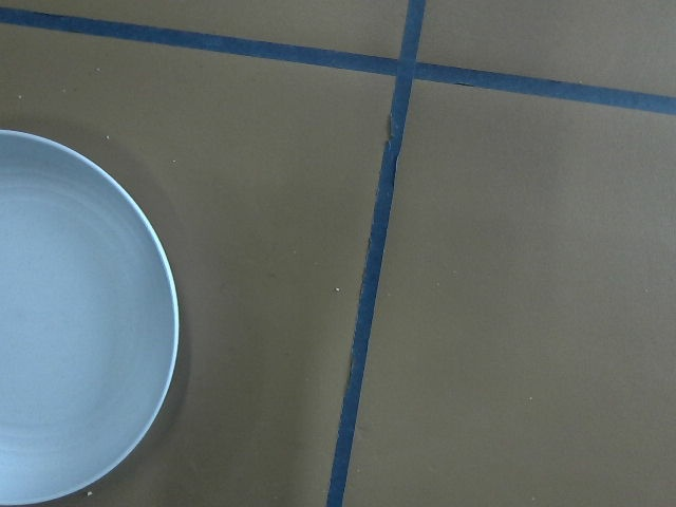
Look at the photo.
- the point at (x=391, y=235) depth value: 30.3 centimeters
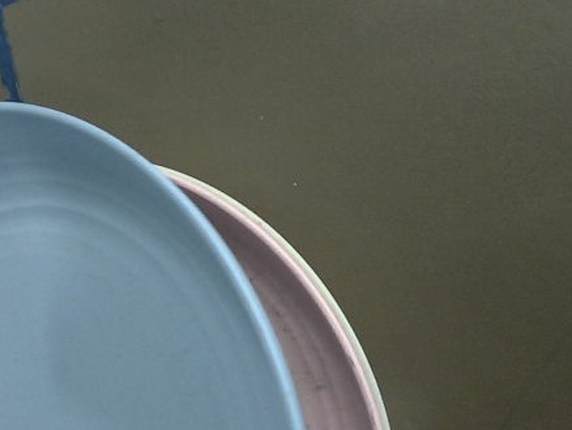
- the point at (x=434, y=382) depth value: 22.0 centimeters
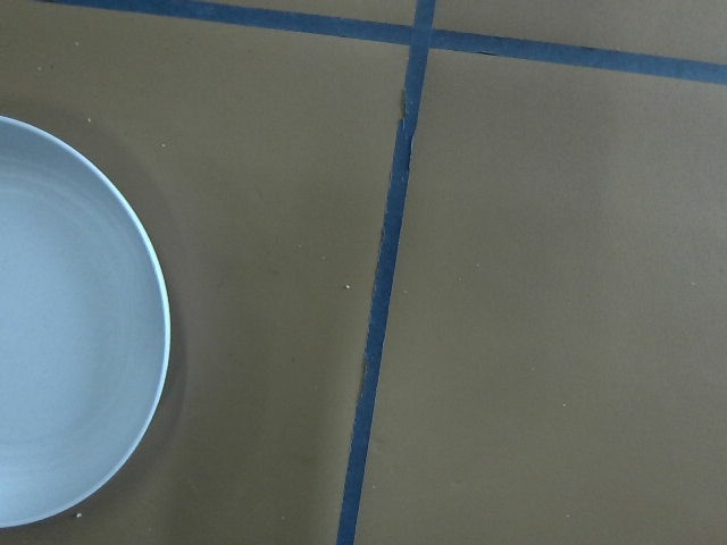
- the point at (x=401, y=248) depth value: 29.2 centimeters
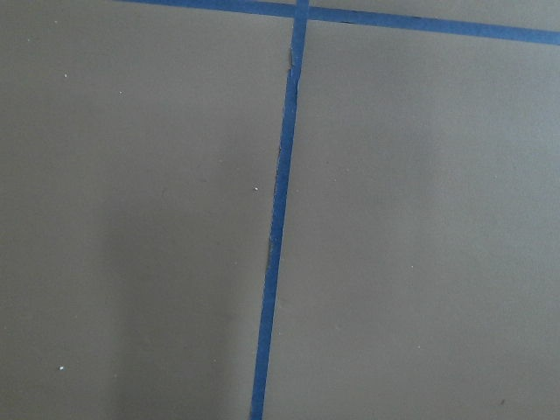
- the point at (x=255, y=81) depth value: 31.6 centimeters
